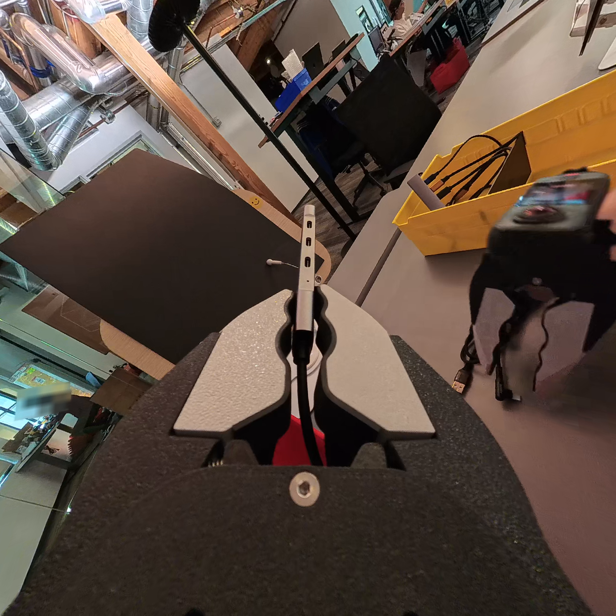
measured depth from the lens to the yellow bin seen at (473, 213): 0.38 m
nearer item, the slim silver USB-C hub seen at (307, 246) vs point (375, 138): the slim silver USB-C hub seen at (307, 246)
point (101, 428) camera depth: 4.68 m
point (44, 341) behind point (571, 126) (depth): 4.51 m
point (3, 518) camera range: 3.09 m
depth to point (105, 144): 3.22 m
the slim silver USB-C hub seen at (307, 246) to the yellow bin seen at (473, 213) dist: 0.36 m
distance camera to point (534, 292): 0.25 m
